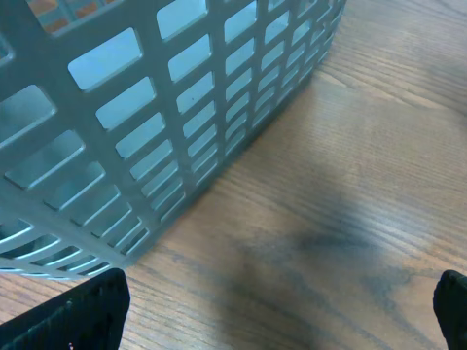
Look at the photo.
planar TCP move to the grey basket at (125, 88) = left 59 millimeters and up 49 millimeters
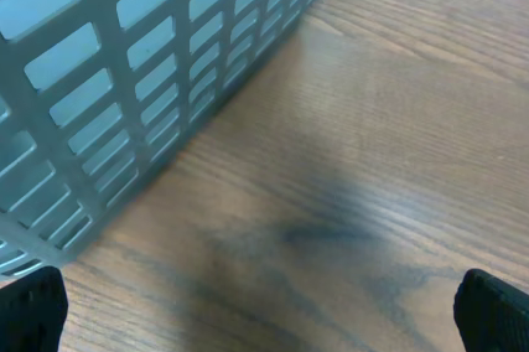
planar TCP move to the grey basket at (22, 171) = left 83 millimeters and up 2 millimeters
